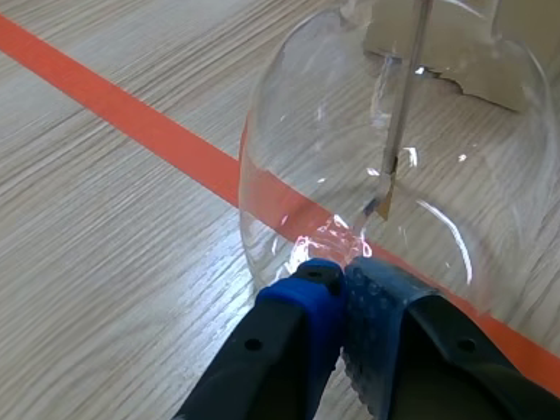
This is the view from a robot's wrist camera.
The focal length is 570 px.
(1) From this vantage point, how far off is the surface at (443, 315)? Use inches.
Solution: 4.3 inches
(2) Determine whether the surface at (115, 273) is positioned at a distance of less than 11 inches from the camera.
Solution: Yes
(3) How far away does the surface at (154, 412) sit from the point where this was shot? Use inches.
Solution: 7.0 inches
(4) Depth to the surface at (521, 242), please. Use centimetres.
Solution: 21.8 centimetres
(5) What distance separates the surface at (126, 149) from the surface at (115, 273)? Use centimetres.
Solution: 6.7 centimetres
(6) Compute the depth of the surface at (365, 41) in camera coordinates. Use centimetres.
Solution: 13.5 centimetres
